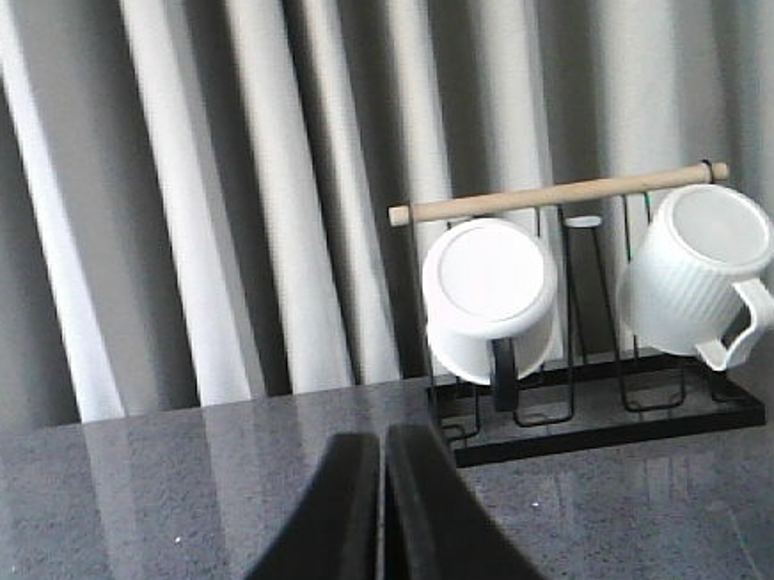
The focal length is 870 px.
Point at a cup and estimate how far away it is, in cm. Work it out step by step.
Position in the image: (705, 252)
Opposite edges: (667, 351), (752, 202)
Apparent size = sqrt((752 - 667)^2 + (351 - 202)^2) = 172 px
Real size: about 11.6 cm
Distance from the camera = focal length * real size / apparent size = 870 * 11.6 / 172 = 58.7 cm
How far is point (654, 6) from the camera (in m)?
0.731
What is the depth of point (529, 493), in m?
0.547
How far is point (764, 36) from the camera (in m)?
0.763
